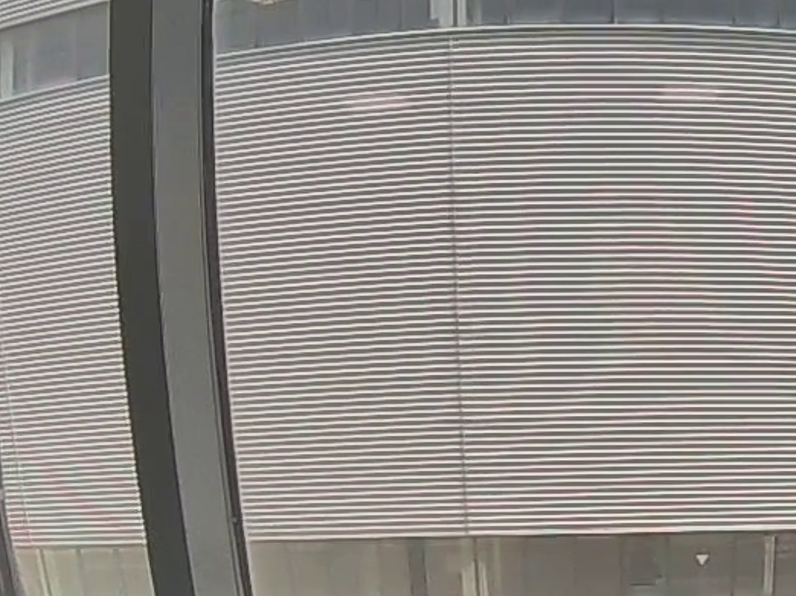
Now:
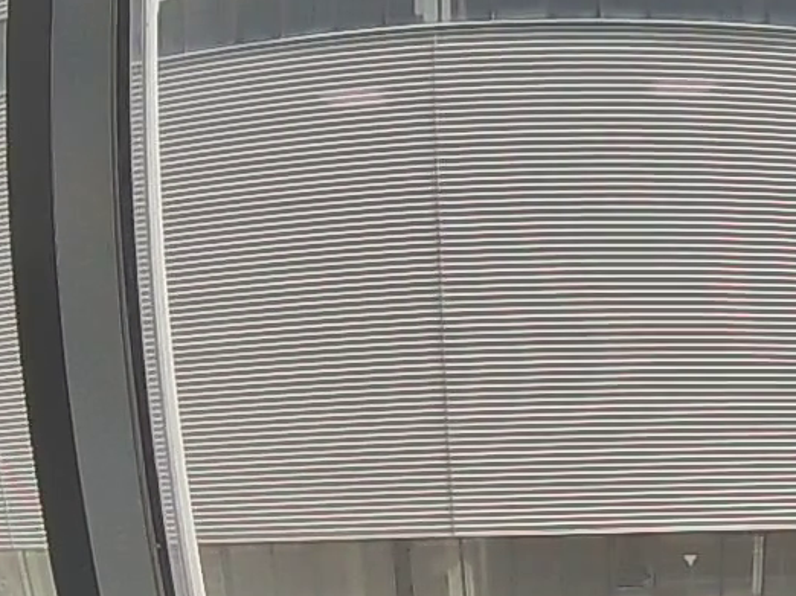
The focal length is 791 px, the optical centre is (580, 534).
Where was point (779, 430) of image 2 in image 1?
[790, 418]
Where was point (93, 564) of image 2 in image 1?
[184, 532]
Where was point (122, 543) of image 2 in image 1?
[206, 515]
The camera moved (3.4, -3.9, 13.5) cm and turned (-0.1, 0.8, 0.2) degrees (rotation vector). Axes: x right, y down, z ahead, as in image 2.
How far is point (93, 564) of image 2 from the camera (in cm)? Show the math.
In image 1: (184, 532)
Lens distortion: too large to triangulate
Depth by eye ≈ 85.5 cm
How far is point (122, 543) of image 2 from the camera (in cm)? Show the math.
In image 1: (206, 515)
Lens distortion: too large to triangulate
Depth by eye ≈ 91.5 cm
